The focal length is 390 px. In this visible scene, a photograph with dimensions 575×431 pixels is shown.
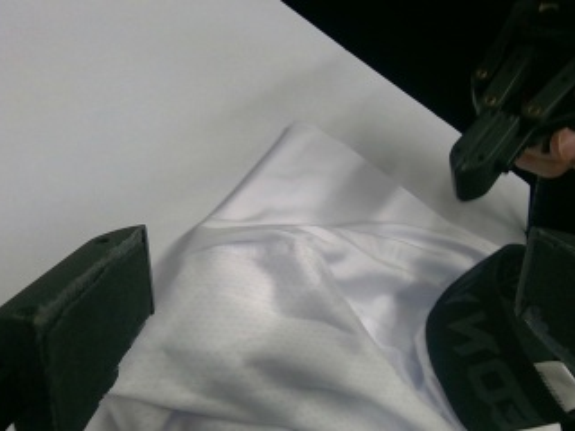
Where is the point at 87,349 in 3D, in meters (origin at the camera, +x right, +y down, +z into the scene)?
(-0.034, 0.023, 0.068)

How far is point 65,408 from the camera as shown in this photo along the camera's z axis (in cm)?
6.2

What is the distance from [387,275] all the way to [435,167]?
15.6 centimetres

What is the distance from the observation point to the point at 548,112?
0.557 ft

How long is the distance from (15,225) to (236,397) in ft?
0.337

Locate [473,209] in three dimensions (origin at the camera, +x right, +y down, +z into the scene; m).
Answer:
(0.155, -0.005, 0.318)

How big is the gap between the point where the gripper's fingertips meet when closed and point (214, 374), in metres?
0.062

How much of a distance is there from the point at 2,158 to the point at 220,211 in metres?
0.092

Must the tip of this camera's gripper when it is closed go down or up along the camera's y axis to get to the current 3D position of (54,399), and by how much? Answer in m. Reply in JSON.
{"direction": "down", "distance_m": 0.021}

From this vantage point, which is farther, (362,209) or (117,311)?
(362,209)

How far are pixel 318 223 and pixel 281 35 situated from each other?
0.758 feet

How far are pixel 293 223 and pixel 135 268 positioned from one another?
0.440 ft

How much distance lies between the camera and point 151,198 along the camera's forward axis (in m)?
0.182

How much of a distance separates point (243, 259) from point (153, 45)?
0.629 feet

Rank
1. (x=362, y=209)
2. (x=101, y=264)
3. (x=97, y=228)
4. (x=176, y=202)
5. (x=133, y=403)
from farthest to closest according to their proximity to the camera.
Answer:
1. (x=362, y=209)
2. (x=176, y=202)
3. (x=97, y=228)
4. (x=133, y=403)
5. (x=101, y=264)

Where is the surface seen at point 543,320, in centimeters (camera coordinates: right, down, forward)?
(5.2, 2.1, 7.7)

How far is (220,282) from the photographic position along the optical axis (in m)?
0.138

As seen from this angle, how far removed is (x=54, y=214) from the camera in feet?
0.510

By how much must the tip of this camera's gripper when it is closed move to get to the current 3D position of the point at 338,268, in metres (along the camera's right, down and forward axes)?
(0.014, 0.022, 0.095)

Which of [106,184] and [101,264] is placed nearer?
[101,264]

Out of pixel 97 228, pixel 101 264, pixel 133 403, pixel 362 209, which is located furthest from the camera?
pixel 362 209

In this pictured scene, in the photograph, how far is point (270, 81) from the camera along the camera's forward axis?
303mm

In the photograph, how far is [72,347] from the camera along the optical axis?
0.208 feet

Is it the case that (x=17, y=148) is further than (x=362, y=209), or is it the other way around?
(x=362, y=209)

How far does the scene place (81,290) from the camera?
66 millimetres

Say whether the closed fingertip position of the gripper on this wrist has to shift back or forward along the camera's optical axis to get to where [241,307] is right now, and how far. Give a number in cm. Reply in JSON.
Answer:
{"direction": "forward", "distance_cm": 2.3}

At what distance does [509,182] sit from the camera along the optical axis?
1.266 feet
